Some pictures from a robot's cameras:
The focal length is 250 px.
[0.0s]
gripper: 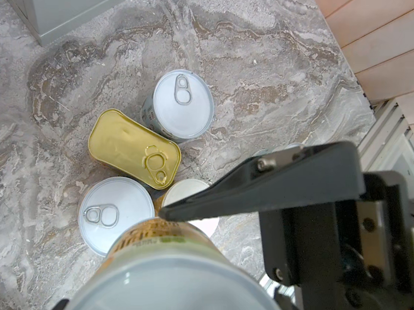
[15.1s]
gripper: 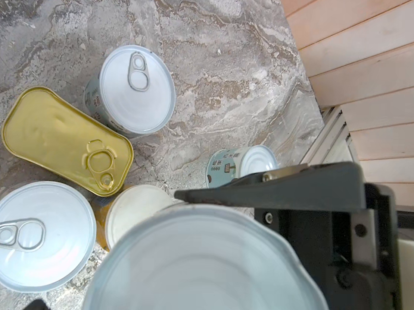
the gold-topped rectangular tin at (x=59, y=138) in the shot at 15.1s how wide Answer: about 5.2 cm
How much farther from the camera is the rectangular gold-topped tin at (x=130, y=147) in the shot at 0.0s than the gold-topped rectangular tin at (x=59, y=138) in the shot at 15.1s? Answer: 7.0 cm
